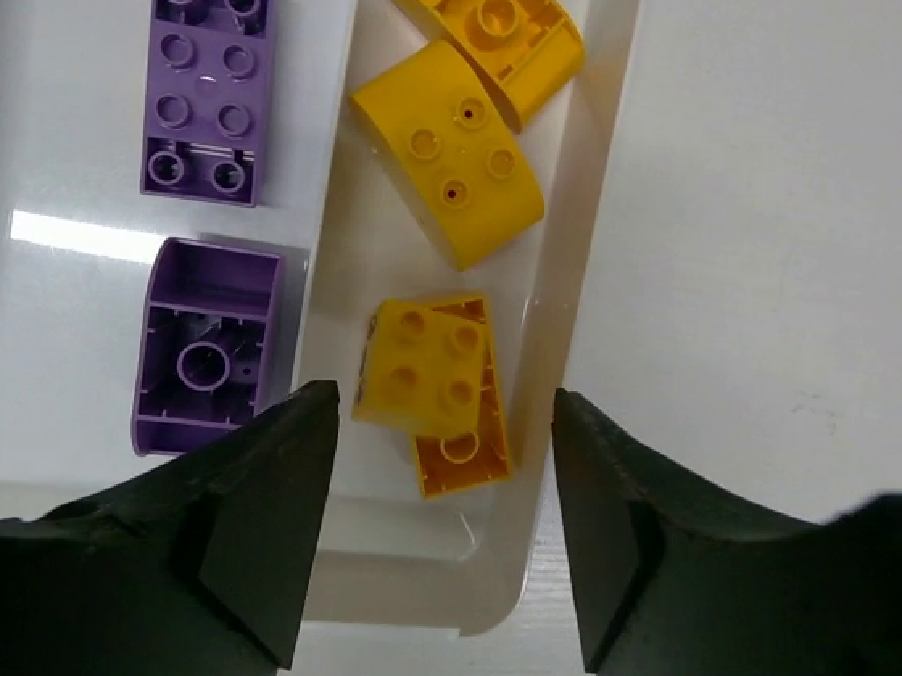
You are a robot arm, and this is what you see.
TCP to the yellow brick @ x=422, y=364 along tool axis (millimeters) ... 37
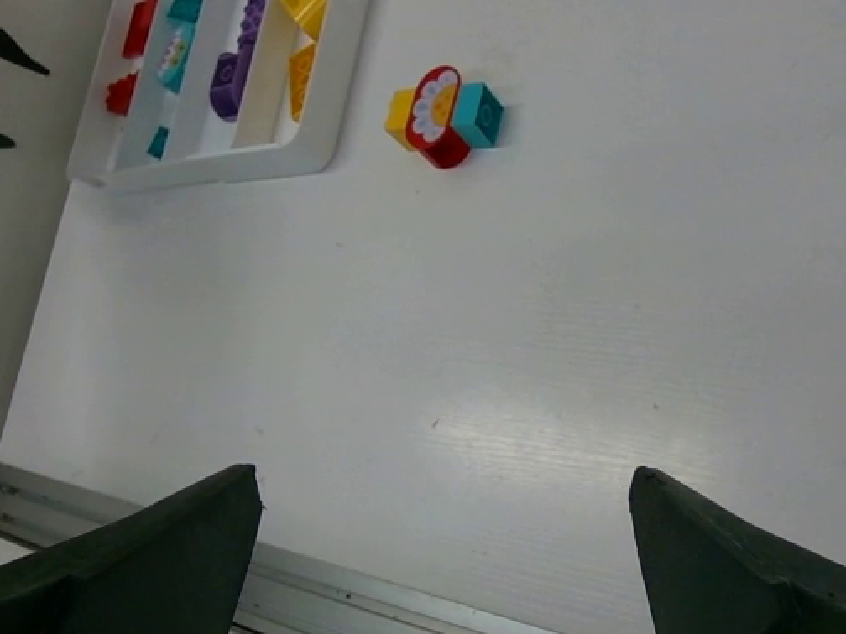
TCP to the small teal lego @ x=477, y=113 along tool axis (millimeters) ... 348
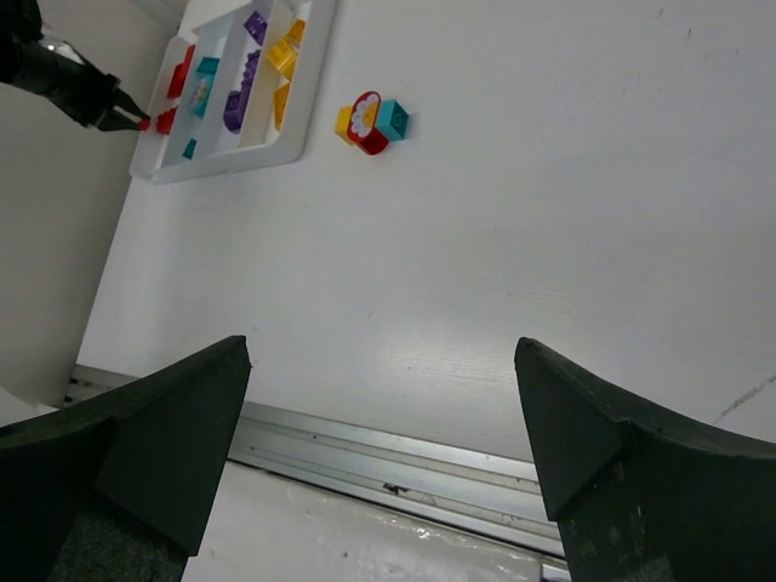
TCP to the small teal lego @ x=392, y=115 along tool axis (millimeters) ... 385
